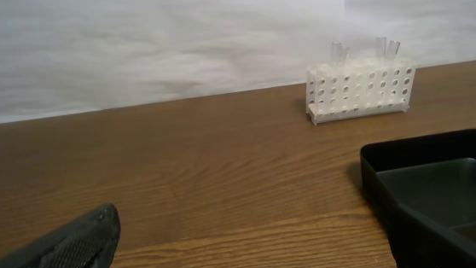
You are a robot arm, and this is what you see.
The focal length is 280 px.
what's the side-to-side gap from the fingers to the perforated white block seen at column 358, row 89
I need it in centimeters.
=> Just about 16.2 centimeters to the right.
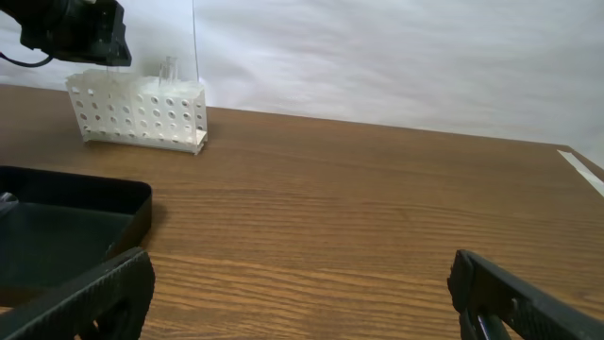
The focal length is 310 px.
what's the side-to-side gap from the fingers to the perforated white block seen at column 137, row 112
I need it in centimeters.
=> Just about 24.4 centimeters to the left.
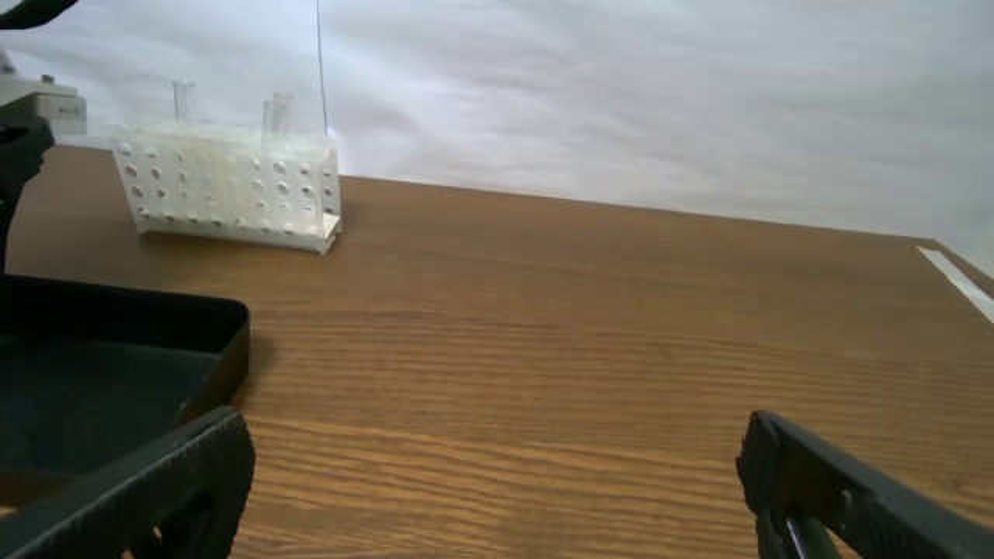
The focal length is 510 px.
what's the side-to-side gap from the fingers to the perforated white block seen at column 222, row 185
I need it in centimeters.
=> Just about 24.7 centimeters to the left.
